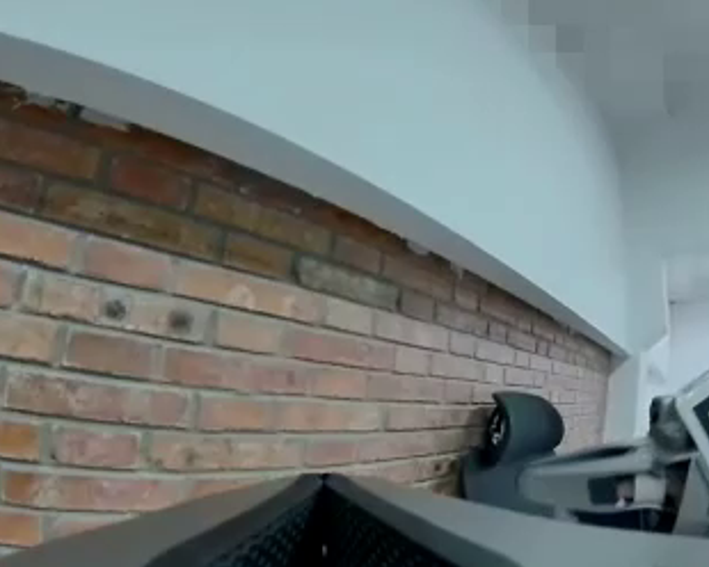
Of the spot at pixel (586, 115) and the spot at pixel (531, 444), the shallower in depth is the spot at pixel (531, 444).
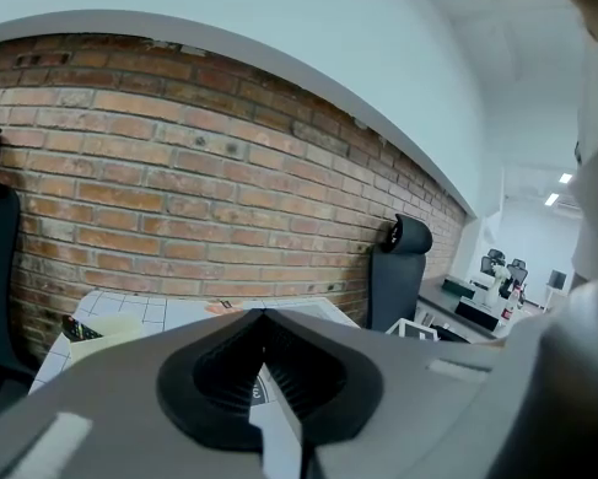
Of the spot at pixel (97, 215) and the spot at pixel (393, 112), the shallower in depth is the spot at pixel (97, 215).
